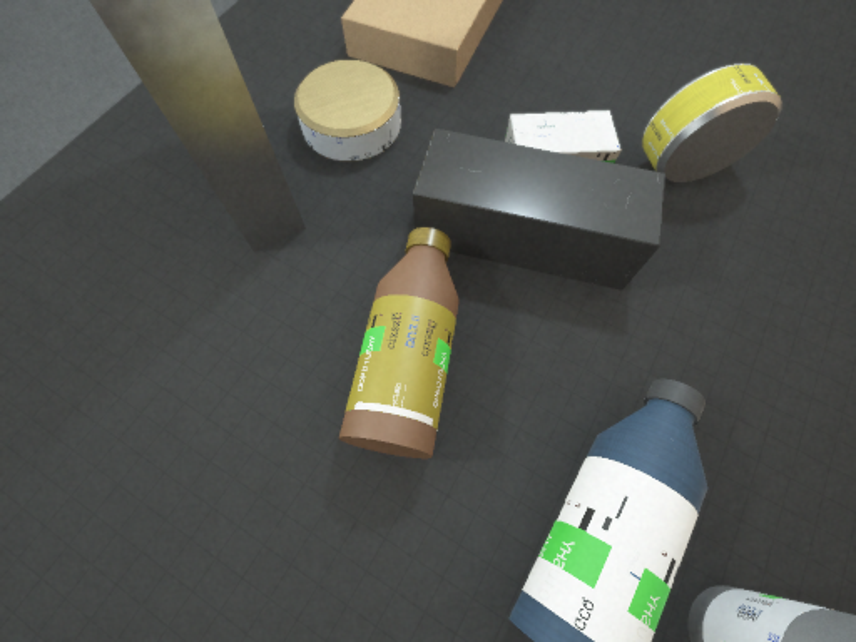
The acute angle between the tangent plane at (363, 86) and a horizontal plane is 0°.
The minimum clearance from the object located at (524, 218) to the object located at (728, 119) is 3.7 centimetres.
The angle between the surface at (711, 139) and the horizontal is 90°.
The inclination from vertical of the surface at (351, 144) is 1°.
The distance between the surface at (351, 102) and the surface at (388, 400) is 24.8 centimetres.
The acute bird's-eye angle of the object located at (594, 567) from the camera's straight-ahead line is 32°.
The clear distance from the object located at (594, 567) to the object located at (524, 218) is 7.7 centimetres.
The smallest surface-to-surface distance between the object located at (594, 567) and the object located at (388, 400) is 7.5 centimetres.
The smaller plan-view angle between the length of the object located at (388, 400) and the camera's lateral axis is 80°.
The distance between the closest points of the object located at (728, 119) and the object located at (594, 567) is 17.0 centimetres.
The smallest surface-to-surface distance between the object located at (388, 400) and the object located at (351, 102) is 9.9 centimetres.
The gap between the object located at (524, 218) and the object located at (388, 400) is 1.0 centimetres.
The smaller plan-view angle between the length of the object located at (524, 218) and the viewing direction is 76°.
